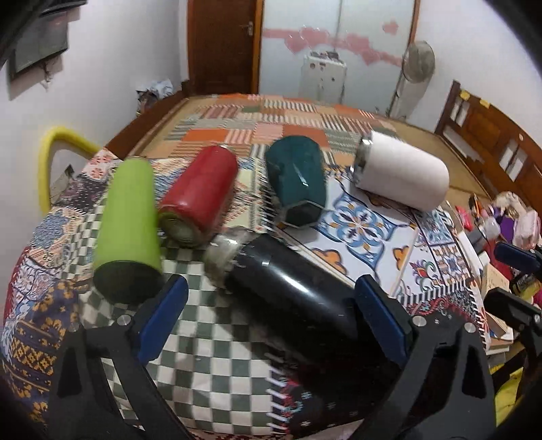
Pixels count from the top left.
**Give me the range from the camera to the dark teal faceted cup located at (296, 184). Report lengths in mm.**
Approx. 192 mm.

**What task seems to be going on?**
Picking up the black tumbler

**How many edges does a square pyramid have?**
Eight edges

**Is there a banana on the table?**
No, there isn't.

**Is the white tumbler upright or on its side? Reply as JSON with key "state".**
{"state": "on its side"}

